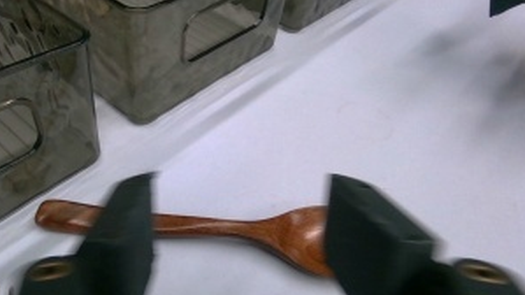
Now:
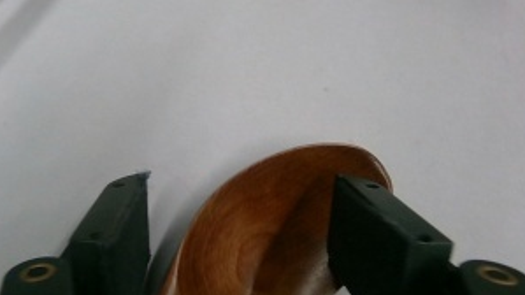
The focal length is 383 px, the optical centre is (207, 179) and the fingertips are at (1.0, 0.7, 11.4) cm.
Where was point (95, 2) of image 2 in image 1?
[263, 114]
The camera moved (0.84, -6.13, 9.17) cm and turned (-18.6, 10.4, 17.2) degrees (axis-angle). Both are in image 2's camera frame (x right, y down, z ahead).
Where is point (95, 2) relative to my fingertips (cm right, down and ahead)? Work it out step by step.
In image 1: (263, 114)
Lens distortion: small
Corrected for the turn = (263, 114) rotated by (18.6, -10.4, -17.2) degrees = (152, -29)
Disparity in x = 152 - 95 = 57 px
Pixels from centre = 152 - 207 = -55 px
Depth = (focal length × move right - pixels from centre × move ahead) / disparity = (383 × 0.84 - (-55) × 9.17) / 57 = (321.72 - (-504.35)) / 57 = 826.07 / 57 = 14.5 cm
Right of the camera = (x - centre x) × depth / focal length = (95 - 207) × 14.5 / 383 = -4.2 cm
Down from the camera = (y - centre y) × depth / focal length = (2 - 179) × 14.5 / 383 = -6.7 cm
From the fingertips = (right, down, depth) - fingertips = (-4.2, -6.7, 14.5) - (1.0, 0.7, 11.4) = (-5.2, -7.4, 3.1) cm
Between the fingers? no
